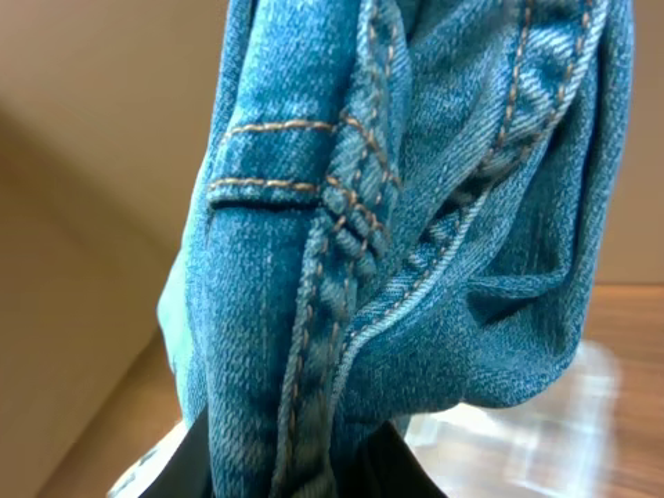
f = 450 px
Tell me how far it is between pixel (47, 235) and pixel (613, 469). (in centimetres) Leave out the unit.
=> 101.4
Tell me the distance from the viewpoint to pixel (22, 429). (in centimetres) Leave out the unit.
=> 85.8
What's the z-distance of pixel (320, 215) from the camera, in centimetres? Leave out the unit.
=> 6.4
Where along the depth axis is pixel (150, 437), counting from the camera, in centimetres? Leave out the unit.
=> 80.4
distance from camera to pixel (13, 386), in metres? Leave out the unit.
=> 0.849
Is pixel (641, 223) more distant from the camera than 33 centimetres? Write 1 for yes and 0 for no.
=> 1
